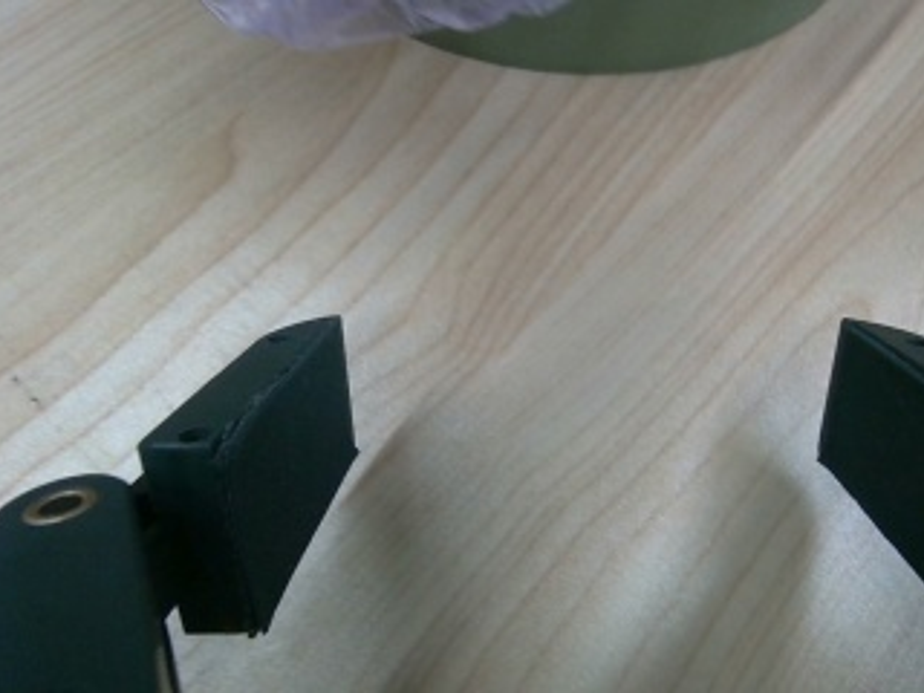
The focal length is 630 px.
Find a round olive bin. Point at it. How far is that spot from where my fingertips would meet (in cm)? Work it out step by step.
Where the fingertips would meet: pixel (593, 357), depth ~ 11.2 cm
Round olive bin: pixel (599, 36), depth ~ 13.8 cm
Forward = object depth - fingertip depth = 13.8 - 11.2 = 2.6 cm
Right of the fingertips ~ 0.4 cm
Down from the fingertips ~ -7.1 cm
Straight-line distance = sqrt(forward**2 + right**2 + down**2) = sqrt(2.6**2 + 0.4**2 + (-7.1)**2) = 7.6 cm
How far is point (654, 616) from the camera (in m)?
0.099
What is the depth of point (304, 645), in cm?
9.7
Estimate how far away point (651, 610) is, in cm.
10.0
